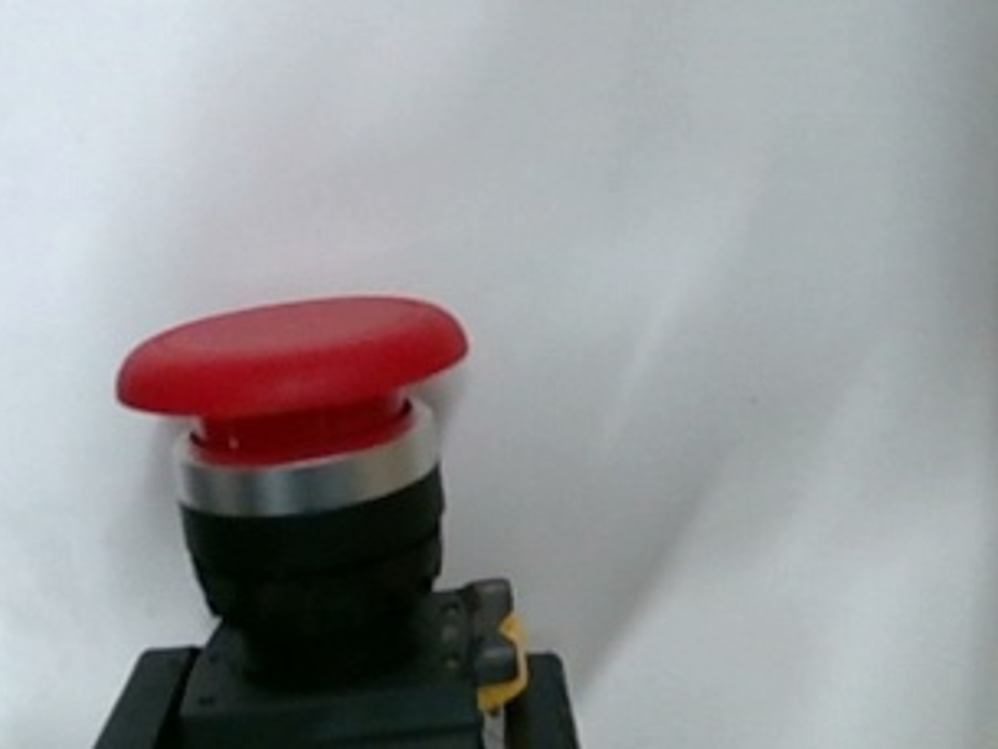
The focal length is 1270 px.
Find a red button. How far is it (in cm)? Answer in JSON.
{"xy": [299, 381], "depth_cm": 12.9}
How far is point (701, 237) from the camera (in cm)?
16.4
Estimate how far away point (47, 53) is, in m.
0.150
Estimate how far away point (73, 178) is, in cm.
15.3
